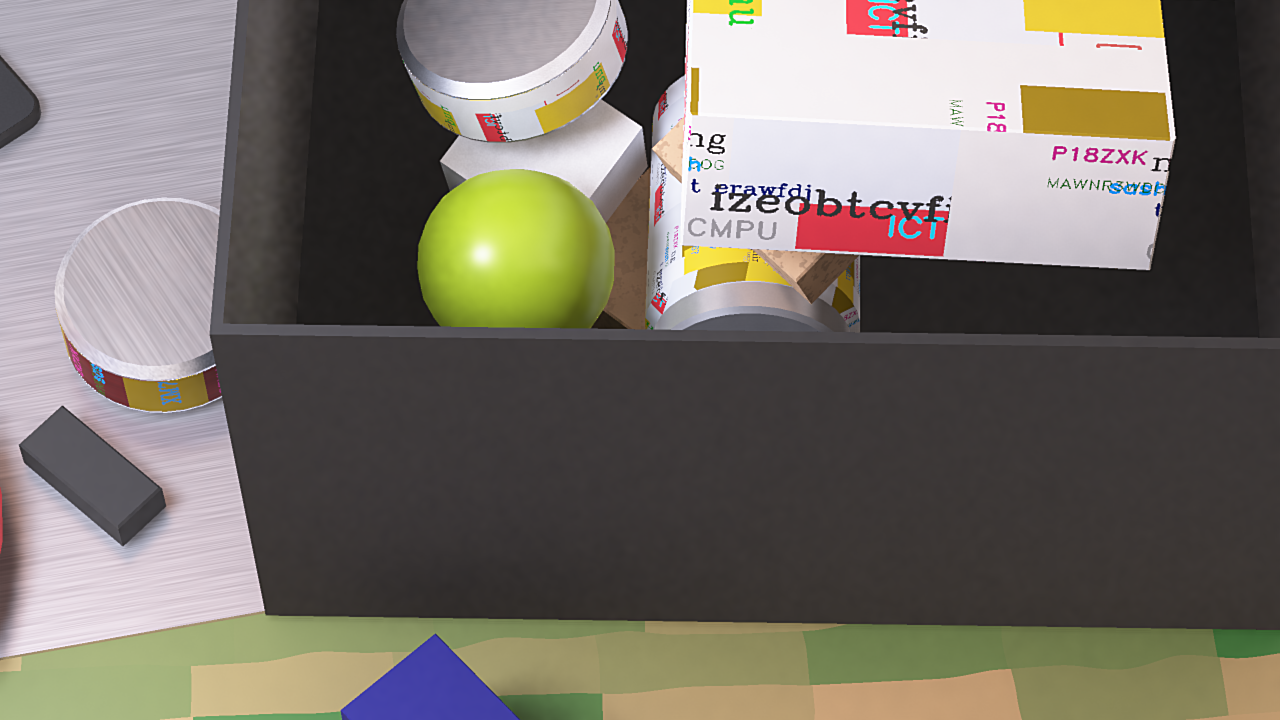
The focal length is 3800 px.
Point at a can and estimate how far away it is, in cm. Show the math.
Location: (143, 304)
Edges: (136, 202), (139, 410)
Apparent size = √((139 - 136)² + (410 - 202)²) = 208 px
True size ≈ 8.5 cm
Depth = focal length × true size / apparent size = 3800 × 8.5 / 208 = 155.3 cm
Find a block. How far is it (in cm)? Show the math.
Location: (92, 475)
Edges: (37, 428), (148, 522)
Apparent size = √((148 - 37)² + (522 - 428)²) = 145 px
True size ≈ 5.9 cm
Depth = focal length × true size / apparent size = 3800 × 5.9 / 145 = 154.6 cm
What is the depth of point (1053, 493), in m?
1.384
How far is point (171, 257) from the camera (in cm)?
152.4
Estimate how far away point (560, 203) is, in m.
1.404
